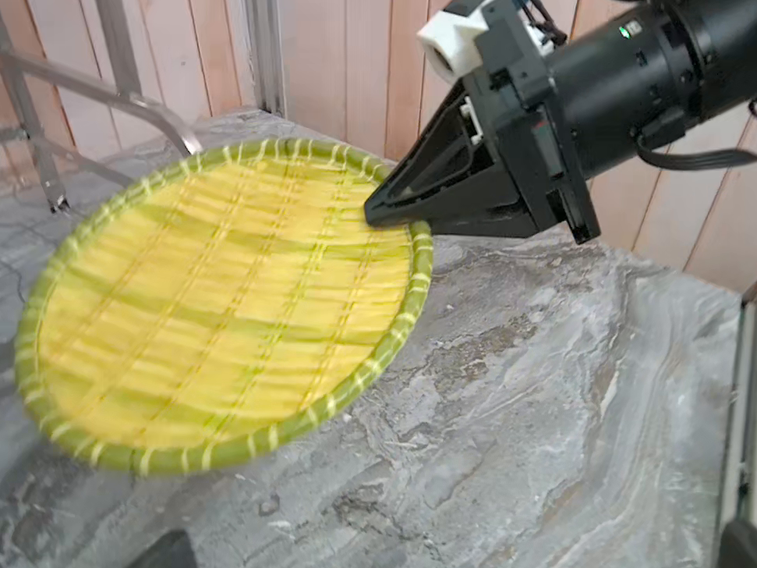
Operator: The plate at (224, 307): how far in front of the fingers, along the direction the hand points?
Robot: approximately 13.2 centimetres
Operator: Left or right of the gripper: the plate?
Robot: left
